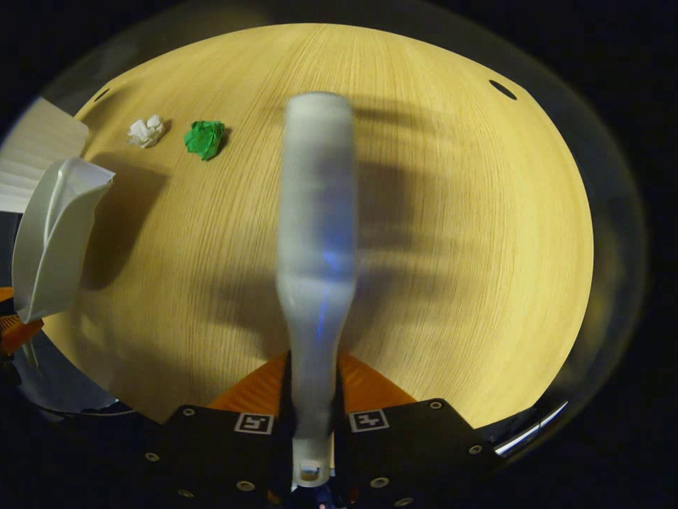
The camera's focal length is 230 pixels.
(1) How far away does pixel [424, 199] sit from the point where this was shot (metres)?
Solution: Approx. 0.14 m
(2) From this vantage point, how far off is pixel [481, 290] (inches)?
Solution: Approx. 6 in
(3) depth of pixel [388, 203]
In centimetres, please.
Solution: Approx. 14 cm
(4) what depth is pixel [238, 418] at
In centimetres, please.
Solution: Approx. 6 cm
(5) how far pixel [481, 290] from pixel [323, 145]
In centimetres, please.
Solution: Approx. 15 cm
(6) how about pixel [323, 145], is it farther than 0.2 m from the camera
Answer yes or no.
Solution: No
